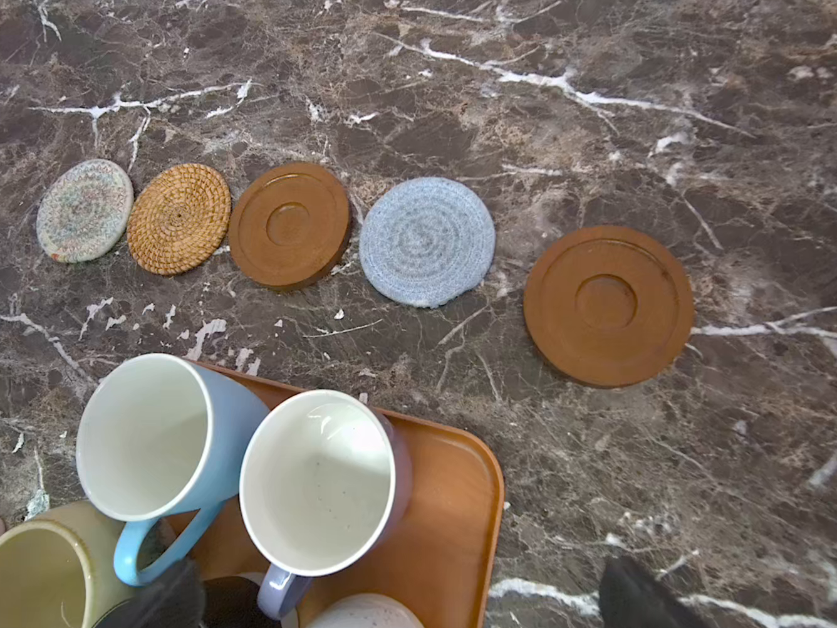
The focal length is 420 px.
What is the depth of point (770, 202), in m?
0.298
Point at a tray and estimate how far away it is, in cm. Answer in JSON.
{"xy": [428, 566], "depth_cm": 27.8}
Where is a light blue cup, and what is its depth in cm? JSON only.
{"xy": [170, 420], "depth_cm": 26.7}
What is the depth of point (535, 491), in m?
0.281
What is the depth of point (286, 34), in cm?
42.9
